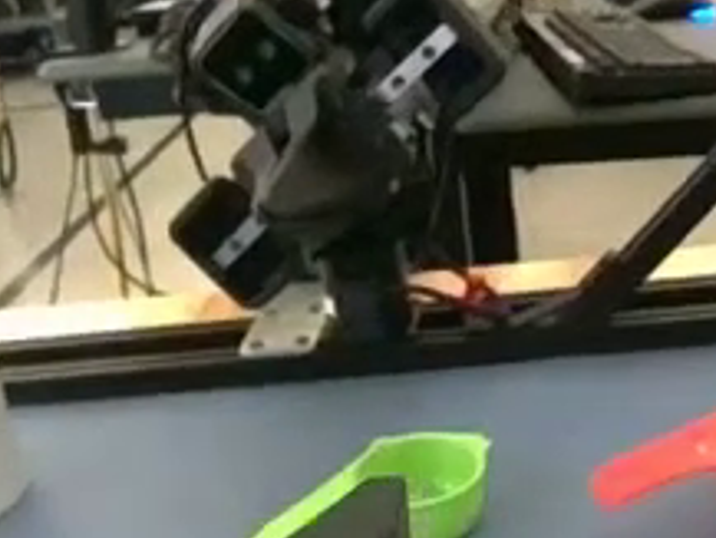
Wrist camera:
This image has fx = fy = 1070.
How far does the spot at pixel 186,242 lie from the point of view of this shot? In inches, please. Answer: 21.4 inches from the camera.
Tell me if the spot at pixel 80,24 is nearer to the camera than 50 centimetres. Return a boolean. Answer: False
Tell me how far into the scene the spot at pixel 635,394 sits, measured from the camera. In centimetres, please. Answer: The depth is 62.0 centimetres.
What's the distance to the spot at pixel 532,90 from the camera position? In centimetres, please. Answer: The camera is 116.8 centimetres from the spot at pixel 532,90.
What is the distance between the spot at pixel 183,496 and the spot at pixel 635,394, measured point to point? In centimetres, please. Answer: Straight line: 26.5 centimetres.
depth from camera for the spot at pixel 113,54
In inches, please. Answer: It's 46.0 inches away.
